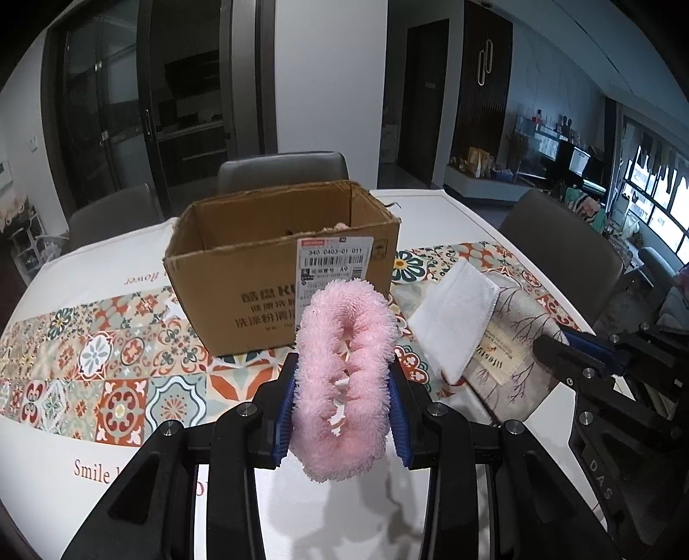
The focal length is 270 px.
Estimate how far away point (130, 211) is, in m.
0.564
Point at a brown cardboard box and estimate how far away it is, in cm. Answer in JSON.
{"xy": [231, 255], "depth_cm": 21.7}
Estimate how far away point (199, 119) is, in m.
2.532
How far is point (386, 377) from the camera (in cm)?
10.1
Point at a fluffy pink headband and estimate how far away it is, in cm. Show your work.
Pixel: (352, 312)
Endpoints: (295, 377), (387, 383)
Size in pixels = √((387 − 295)² + (383 − 377)²) = 92 px
True size ≈ 3.6 cm
Depth = focal length × true size / size in pixels = 270 × 3.6 / 92 = 10.6 cm
